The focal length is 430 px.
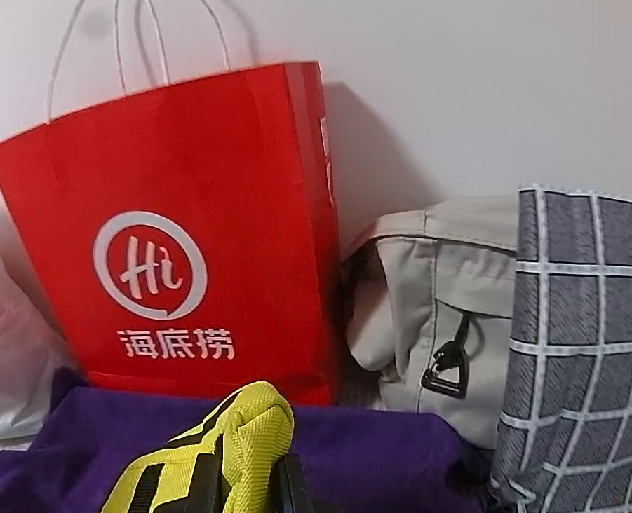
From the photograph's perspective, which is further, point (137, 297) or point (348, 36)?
point (348, 36)

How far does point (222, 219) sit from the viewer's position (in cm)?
25.9

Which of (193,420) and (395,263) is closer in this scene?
(395,263)

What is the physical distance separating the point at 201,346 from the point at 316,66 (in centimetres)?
22.6

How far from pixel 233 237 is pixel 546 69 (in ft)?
0.97

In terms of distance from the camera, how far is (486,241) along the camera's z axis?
25.7 centimetres

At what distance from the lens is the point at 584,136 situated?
32.5 centimetres

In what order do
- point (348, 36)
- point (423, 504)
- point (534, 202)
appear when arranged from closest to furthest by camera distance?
point (534, 202), point (423, 504), point (348, 36)

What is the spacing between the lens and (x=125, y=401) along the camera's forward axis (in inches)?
13.00

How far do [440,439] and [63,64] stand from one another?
0.44 m

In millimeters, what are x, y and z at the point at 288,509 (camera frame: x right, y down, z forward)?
(-4, 51, 77)

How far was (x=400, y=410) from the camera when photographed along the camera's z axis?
12.29 inches

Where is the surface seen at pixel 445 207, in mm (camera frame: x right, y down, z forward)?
(85, -35, 278)

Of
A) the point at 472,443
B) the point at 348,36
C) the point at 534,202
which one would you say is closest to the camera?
the point at 534,202

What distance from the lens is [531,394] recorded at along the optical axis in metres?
0.21

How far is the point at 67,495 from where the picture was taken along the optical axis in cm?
26.8

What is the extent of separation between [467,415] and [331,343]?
114mm

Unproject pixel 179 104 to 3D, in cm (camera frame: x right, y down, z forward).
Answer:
(-7.4, -9.1, 23.1)

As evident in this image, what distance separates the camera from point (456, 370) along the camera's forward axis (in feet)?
0.93

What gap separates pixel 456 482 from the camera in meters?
0.24

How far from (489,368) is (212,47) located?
1.051 feet

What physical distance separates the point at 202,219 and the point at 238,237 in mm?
25
